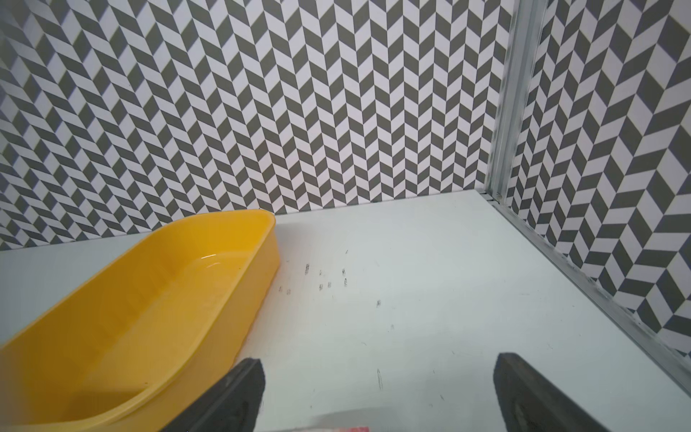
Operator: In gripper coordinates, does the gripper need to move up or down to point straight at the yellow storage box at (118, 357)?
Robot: down
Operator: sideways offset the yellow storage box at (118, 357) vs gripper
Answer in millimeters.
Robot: 232 left
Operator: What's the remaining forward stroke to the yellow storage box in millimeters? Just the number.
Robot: 90
